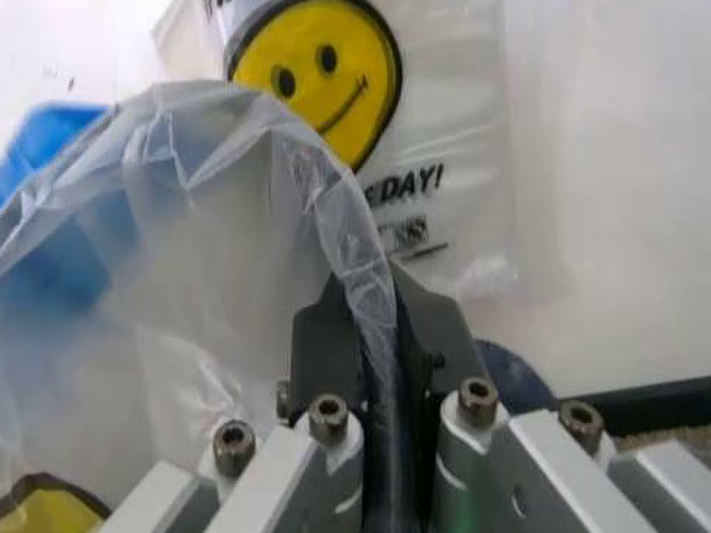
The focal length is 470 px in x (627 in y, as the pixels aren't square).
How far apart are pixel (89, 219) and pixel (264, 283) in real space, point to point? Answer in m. 0.061 m
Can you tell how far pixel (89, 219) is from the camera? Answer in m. 0.148 m
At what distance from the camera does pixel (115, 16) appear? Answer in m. 0.396 m
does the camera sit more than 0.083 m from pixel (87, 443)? yes
